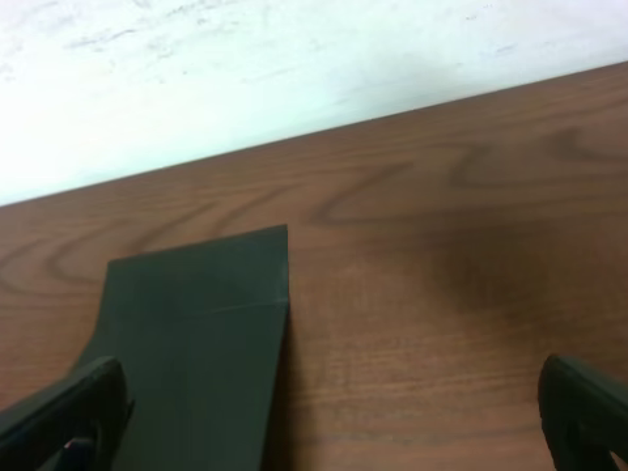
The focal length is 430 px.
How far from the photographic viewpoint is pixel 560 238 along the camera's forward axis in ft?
1.08

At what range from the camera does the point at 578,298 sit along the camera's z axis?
30.5 centimetres

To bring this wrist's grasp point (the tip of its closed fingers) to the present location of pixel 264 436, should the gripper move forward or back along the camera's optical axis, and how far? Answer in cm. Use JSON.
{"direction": "forward", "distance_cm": 17.5}

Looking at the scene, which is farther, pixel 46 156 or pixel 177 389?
pixel 46 156

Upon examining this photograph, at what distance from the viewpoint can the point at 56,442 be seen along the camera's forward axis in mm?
76

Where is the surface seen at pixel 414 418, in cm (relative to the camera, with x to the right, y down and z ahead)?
(7.2, 13.1, 30.1)

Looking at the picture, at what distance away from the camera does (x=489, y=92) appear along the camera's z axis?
418mm

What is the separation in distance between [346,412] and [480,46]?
35.6 centimetres

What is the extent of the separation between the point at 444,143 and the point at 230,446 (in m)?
0.32

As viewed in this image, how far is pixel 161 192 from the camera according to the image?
1.582 ft

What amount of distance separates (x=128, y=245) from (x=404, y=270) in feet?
0.97

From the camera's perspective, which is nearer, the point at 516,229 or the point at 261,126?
the point at 516,229

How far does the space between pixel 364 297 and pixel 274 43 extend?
25.2 centimetres

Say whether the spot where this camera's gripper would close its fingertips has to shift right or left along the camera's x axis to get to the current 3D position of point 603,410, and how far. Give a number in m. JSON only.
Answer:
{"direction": "right", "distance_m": 0.048}

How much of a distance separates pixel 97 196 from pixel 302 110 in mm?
267

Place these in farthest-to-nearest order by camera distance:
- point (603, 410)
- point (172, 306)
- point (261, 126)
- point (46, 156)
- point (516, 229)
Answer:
point (46, 156)
point (261, 126)
point (172, 306)
point (516, 229)
point (603, 410)

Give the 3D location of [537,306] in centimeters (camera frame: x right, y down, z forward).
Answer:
(16.7, 5.3, 31.1)

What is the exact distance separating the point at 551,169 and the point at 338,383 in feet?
0.84

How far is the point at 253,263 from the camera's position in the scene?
0.40 m

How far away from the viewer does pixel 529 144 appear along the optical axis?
377mm

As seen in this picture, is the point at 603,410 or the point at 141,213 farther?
the point at 141,213

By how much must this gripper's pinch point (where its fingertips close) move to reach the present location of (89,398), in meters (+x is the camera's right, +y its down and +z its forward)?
(-0.047, -0.002, -0.011)

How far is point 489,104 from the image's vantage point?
0.41 meters

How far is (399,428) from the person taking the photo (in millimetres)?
301

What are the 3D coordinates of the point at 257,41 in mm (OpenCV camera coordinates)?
(-53, -183, 400)

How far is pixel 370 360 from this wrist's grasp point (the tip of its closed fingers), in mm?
246

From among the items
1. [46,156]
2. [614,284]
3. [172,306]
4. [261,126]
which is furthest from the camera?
[46,156]
